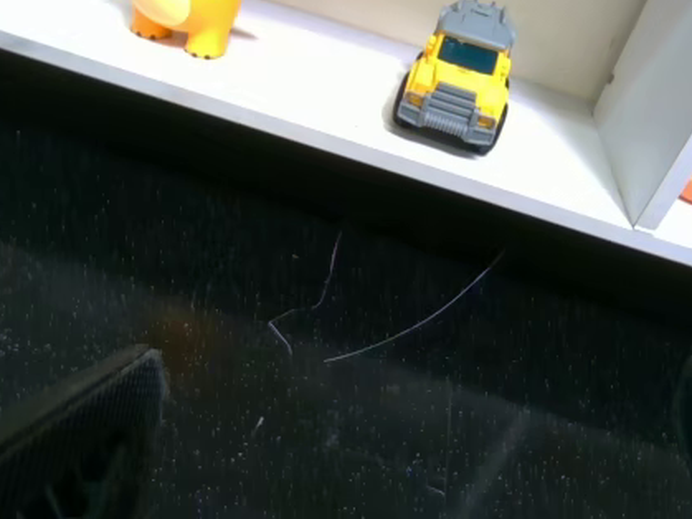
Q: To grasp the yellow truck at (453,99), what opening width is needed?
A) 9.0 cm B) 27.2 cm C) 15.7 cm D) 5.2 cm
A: D
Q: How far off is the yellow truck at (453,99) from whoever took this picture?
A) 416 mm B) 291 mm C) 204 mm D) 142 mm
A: B
